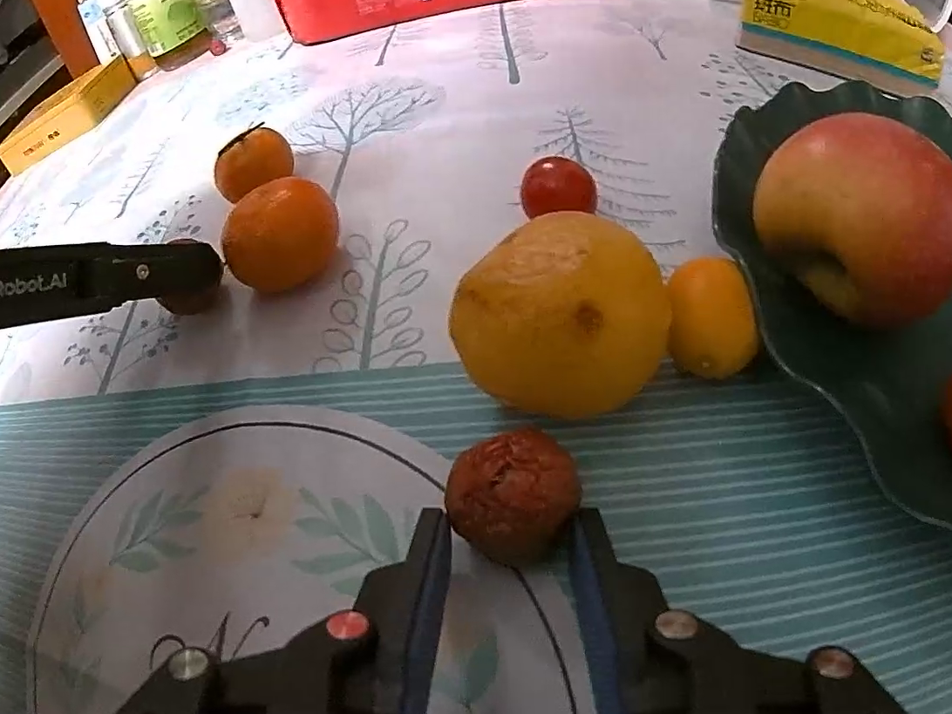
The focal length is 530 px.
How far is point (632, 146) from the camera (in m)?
0.213
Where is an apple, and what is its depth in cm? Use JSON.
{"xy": [865, 217], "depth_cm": 10.3}
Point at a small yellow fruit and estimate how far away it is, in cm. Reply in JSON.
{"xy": [711, 316], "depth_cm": 12.9}
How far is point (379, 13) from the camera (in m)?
0.330
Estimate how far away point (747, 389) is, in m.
0.145
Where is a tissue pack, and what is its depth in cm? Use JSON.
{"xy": [839, 19], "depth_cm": 21.2}
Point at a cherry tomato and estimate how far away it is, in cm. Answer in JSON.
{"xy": [558, 187], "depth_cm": 17.0}
